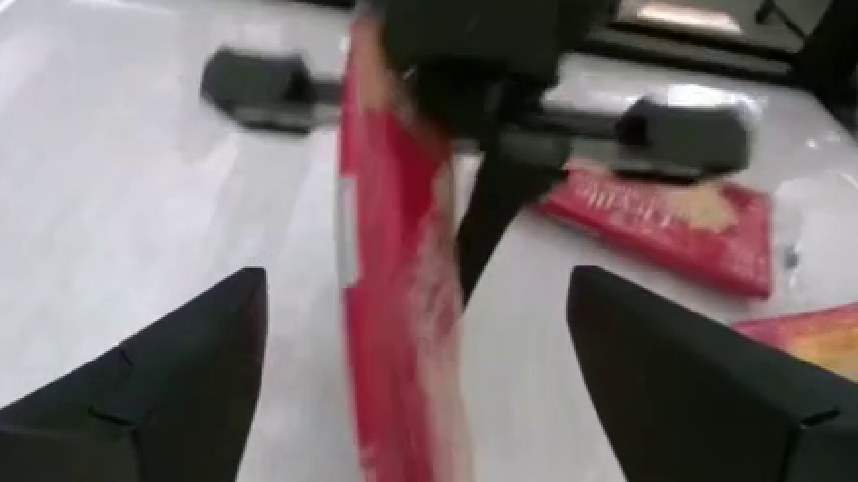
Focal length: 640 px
Q1. distance camera the red popcorn bag at (379, 136)
(in millimeters)
A1. 145 mm.

Q2. Where does the red popcorn bag at (379, 136) lie vertically with respect to the gripper's line of approach, according to the wrist camera in millimeters?
A2. 18 mm up.

Q3. What lateral offset separates the red popcorn bag at (379, 136) from the gripper's fingertips in millimeters?
A3. 6 mm left.

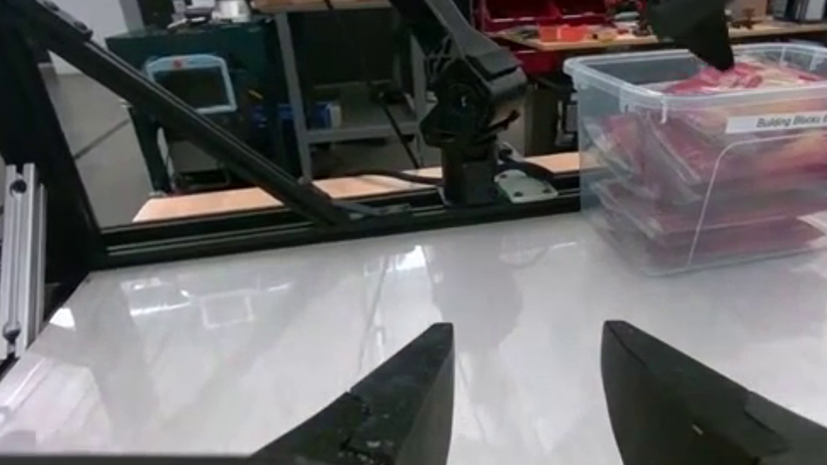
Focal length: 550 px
Q4. distance camera the bin at (736, 158)
(in millimeters)
A4. 392 mm.

Q5. What lateral offset separates the bin at (736, 158) from the gripper's fingertips in millimeters?
A5. 177 mm right.

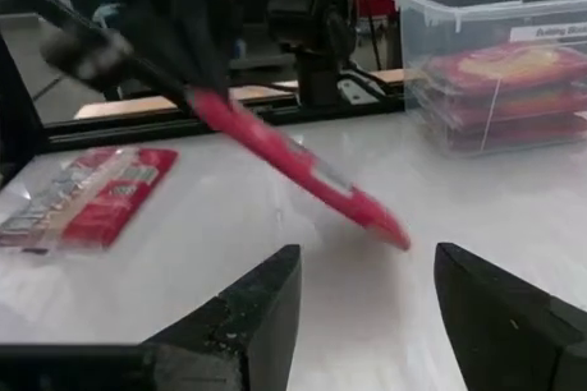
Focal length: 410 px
Q6. distance camera the bin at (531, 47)
(in millimeters)
A6. 360 mm.

Q7. What lateral offset separates the bin from the gripper's fingertips in millimeters?
A7. 168 mm right.

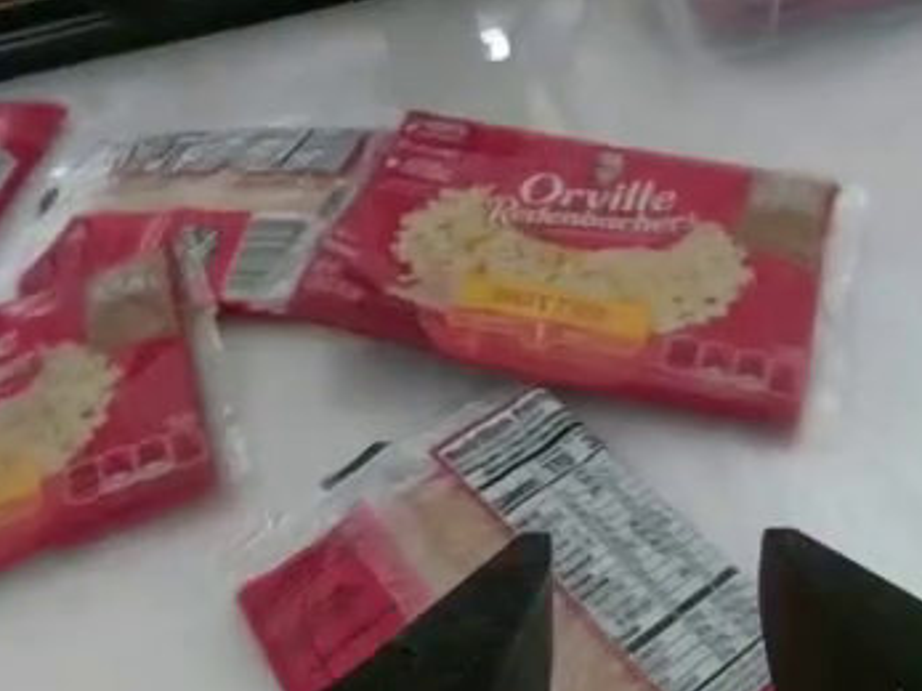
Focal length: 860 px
Q8. distance camera the small yellow tag at (609, 317)
(in millimeters)
A8. 253 mm.

